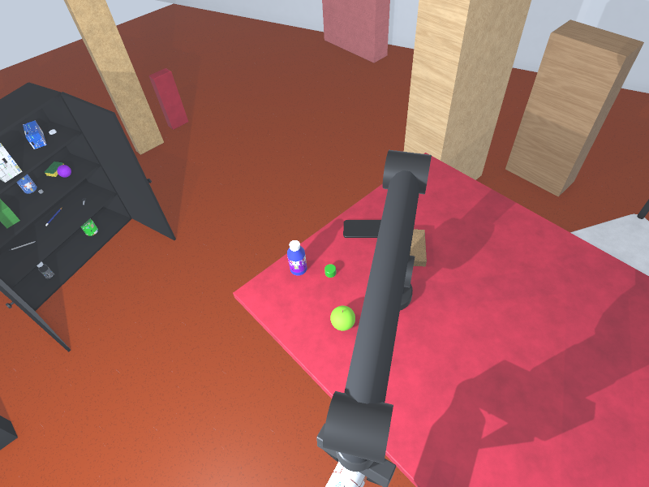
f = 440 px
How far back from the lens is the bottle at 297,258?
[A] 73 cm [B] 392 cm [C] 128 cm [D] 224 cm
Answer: C
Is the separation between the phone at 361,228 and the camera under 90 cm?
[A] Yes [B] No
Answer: B
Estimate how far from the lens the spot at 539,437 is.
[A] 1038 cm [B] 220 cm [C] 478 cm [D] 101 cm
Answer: D
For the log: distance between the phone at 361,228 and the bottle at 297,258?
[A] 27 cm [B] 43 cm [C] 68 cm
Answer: A
